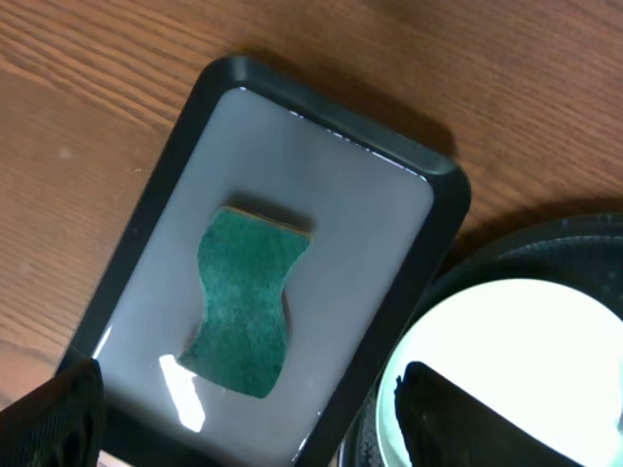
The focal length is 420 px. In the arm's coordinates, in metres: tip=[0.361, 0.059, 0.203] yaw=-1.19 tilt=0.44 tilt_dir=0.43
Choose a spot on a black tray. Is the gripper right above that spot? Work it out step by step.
Black tray: at (595, 253)
Spot straight below the gripper: (255, 281)
Error right in the image ≈ 0.238 m
Error up in the image ≈ 0.020 m
Image right, in the arm's axes = (cos(yaw), sin(yaw)) = (cos(-1.19), sin(-1.19)) = (0.372, -0.928)
Image up, in the arm's axes = (-sin(yaw), cos(yaw)) = (0.928, 0.372)
Move = error right * image right + error up * image up = 0.238 * (0.372, -0.928) + 0.020 * (0.928, 0.372) = (0.107, -0.213) m
Target = tip + move = (0.361, 0.059) + (0.107, -0.213) = (0.468, -0.154) m
Distance to move = sqrt(0.107^2 + (-0.213)^2) = 0.238 m
Lined up (within 0.02 m)? 0.238 >= 0.02, so no
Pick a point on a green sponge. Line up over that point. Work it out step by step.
Green sponge: at (252, 248)
Spot straight below the gripper: (255, 281)
Error right in the image ≈ -0.002 m
Error up in the image ≈ 0.021 m
Image right, in the arm's axes = (cos(yaw), sin(yaw)) = (cos(-1.19), sin(-1.19)) = (0.372, -0.928)
Image up, in the arm's axes = (-sin(yaw), cos(yaw)) = (0.928, 0.372)
Move = error right * image right + error up * image up = -0.002 * (0.372, -0.928) + 0.021 * (0.928, 0.372) = (0.019, 0.010) m
Target = tip + move = (0.361, 0.059) + (0.019, 0.010) = (0.380, 0.069) m
Distance to move = sqrt(0.019^2 + 0.010^2) = 0.021 m
Lined up before moving (within 0.02 m)? 0.021 >= 0.02, so no
